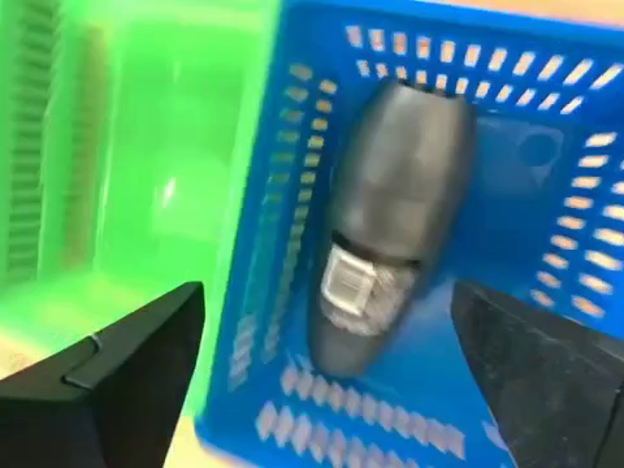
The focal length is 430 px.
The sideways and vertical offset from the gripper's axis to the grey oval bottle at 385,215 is 2 cm right and 1 cm up.
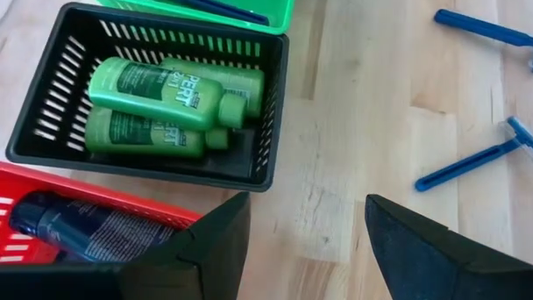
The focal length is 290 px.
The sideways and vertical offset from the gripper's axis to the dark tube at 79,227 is 14 cm left and 5 cm down.
